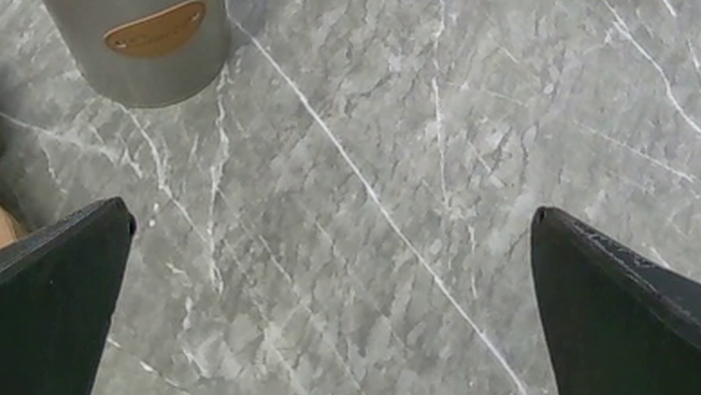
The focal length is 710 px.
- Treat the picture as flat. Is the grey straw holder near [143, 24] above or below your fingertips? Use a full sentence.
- In the picture, the grey straw holder near [143, 24] is above the fingertips.
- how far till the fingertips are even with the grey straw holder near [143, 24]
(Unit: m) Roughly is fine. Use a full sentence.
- To be level with the grey straw holder near [143, 24], the gripper must still advance 0.20 m.
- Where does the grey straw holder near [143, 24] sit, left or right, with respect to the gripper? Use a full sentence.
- Measured against the claw, the grey straw holder near [143, 24] lies left.
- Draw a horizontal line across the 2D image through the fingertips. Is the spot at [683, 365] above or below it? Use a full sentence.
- In the 2D image, the spot at [683, 365] is below the fingertips.
